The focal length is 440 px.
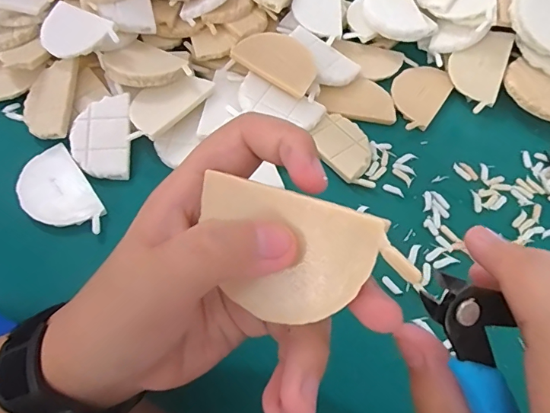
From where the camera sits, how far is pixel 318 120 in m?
0.334

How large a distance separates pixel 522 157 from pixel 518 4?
0.127 meters

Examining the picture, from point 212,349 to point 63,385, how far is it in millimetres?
65

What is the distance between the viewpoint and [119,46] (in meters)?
0.341

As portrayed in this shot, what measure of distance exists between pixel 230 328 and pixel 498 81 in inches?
12.07

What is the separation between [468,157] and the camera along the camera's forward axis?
1.119 feet

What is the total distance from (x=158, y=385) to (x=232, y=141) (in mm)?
113

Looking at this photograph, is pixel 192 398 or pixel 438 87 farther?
pixel 438 87

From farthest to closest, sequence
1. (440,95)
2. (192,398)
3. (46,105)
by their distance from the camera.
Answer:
(440,95) > (46,105) > (192,398)

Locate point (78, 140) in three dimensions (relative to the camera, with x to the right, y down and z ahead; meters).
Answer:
(-0.142, -0.048, 0.308)

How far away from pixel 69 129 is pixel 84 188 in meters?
0.051

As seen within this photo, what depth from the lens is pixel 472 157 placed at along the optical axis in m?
0.341

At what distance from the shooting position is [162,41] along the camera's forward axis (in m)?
0.358

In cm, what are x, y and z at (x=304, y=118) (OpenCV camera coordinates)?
(2.2, -6.6, 33.0)

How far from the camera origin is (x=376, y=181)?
1.054 feet

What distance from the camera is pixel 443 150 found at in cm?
34.3

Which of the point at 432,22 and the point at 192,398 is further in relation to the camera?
the point at 432,22

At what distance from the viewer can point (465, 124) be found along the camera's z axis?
0.354m

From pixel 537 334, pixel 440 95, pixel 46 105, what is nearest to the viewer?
pixel 537 334

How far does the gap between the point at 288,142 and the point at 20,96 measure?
0.278 m

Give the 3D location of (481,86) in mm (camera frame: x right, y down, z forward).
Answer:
(168, -98, 364)

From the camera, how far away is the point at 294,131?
0.508 feet

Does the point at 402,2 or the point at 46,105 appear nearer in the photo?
the point at 46,105
